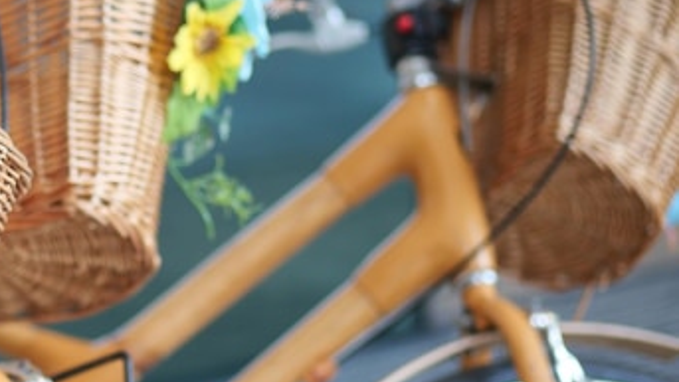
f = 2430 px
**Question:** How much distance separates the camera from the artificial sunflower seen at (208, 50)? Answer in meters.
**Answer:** approx. 1.81 m

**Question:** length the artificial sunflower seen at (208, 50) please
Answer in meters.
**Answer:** approx. 0.08 m

